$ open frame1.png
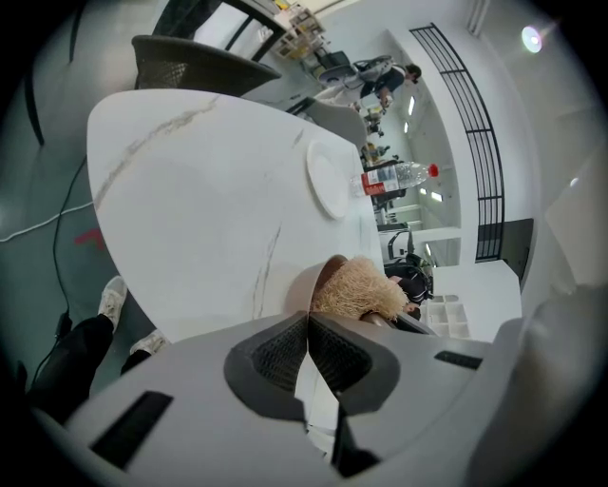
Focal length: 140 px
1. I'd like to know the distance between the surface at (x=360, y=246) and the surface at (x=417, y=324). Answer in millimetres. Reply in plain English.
Roughly 282 mm.
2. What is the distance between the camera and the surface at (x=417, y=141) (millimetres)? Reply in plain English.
3832 mm.
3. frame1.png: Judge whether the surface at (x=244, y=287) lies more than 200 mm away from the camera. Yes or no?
No
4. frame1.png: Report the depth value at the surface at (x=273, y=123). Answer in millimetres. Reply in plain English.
Looks like 153 mm.
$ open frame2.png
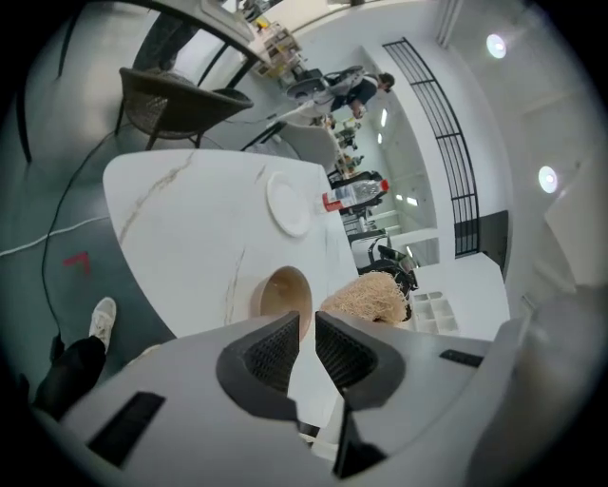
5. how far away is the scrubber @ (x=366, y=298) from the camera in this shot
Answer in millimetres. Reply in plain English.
I'd estimate 135 mm.
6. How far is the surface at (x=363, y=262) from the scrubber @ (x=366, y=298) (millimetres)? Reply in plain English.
Looks like 2869 mm.
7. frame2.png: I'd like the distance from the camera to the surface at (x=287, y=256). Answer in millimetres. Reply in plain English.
Close to 285 mm.
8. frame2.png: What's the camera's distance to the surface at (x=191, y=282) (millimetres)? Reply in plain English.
Estimated at 130 mm.
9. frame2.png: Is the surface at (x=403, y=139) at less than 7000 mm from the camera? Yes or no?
Yes
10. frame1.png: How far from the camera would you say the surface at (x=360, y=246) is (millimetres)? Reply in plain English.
Estimated at 389 mm.
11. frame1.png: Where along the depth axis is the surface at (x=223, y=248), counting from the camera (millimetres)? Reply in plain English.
103 mm or so.
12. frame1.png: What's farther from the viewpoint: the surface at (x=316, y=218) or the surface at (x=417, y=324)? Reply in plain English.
Probably the surface at (x=316, y=218).
